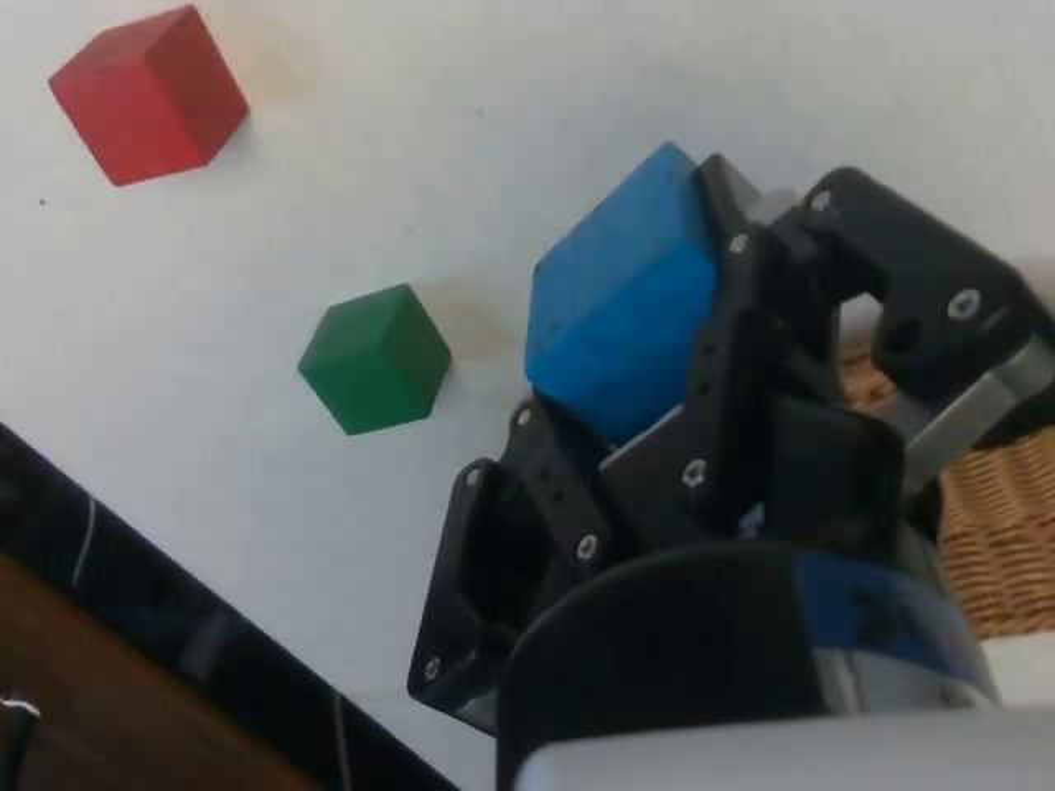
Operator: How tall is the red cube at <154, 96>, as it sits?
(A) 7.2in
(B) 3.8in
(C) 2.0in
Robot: (C) 2.0in
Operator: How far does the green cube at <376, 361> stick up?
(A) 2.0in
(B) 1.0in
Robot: (A) 2.0in
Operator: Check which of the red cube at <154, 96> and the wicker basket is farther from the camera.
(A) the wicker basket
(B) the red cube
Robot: (A) the wicker basket
